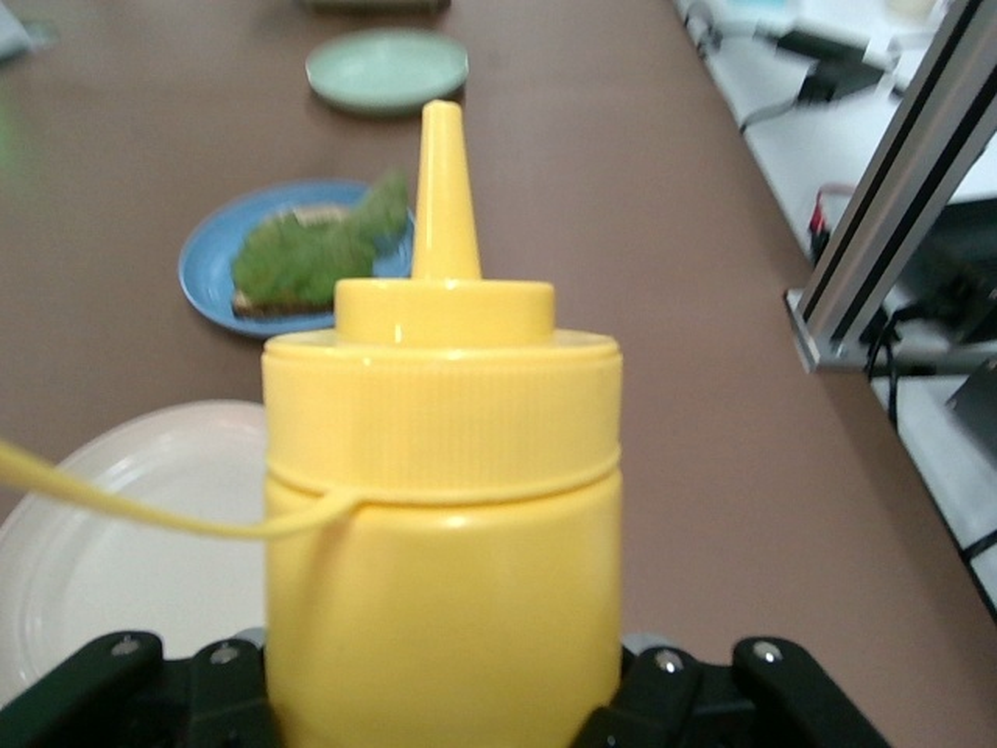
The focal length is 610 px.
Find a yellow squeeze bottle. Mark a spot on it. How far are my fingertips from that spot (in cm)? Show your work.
Where the fingertips would meet: pixel (462, 596), depth: about 16.4 cm
Yellow squeeze bottle: pixel (444, 616), depth: about 7.7 cm
Forward = object depth - fingertip depth = 7.7 - 16.4 = -8.7 cm
Right of the fingertips: about 0.3 cm
Down from the fingertips: about -2.9 cm
Straight-line distance = sqrt(forward^2 + right^2 + down^2) = sqrt((-8.7)^2 + 0.3^2 + (-2.9)^2) = 9.2 cm
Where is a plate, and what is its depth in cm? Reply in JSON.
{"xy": [209, 253], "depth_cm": 50.8}
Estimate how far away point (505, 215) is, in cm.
57.9
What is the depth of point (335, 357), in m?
0.075
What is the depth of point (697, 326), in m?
0.485
